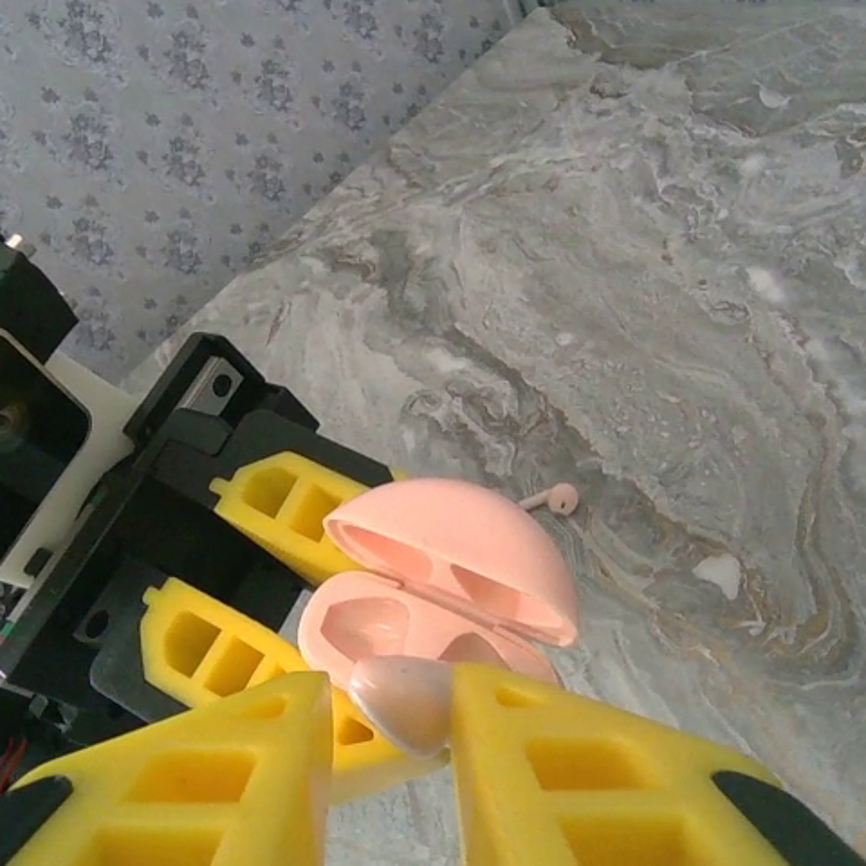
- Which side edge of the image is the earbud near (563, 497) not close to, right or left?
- left
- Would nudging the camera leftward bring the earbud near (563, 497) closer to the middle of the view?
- no
